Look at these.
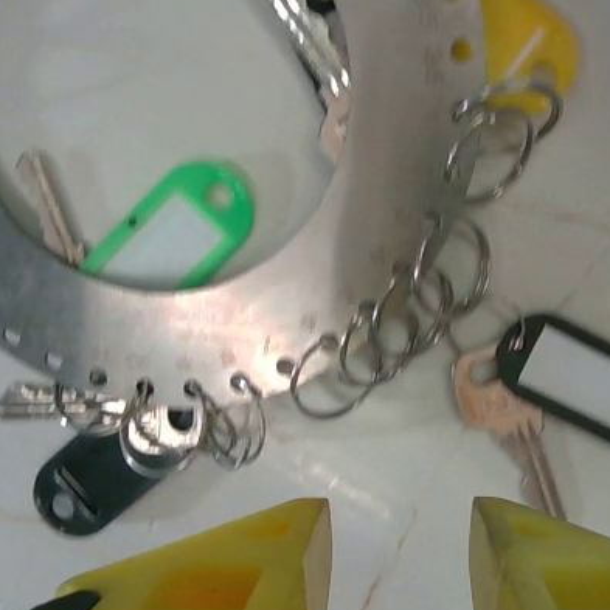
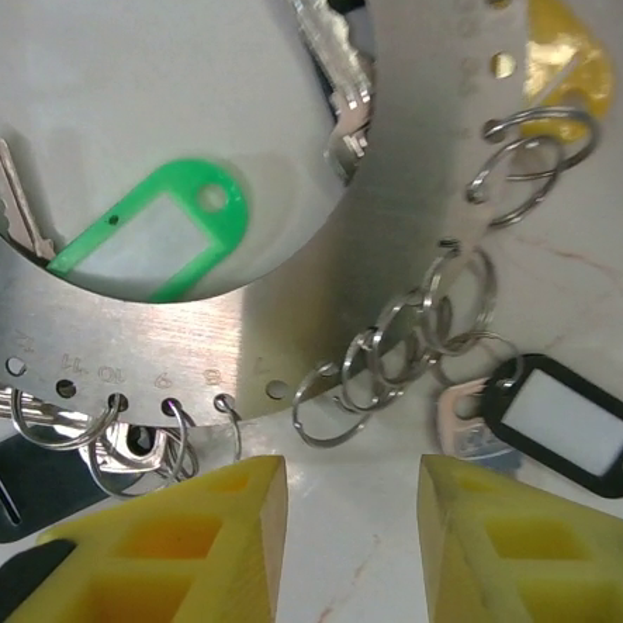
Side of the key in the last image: left.
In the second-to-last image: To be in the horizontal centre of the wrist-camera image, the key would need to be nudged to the left.
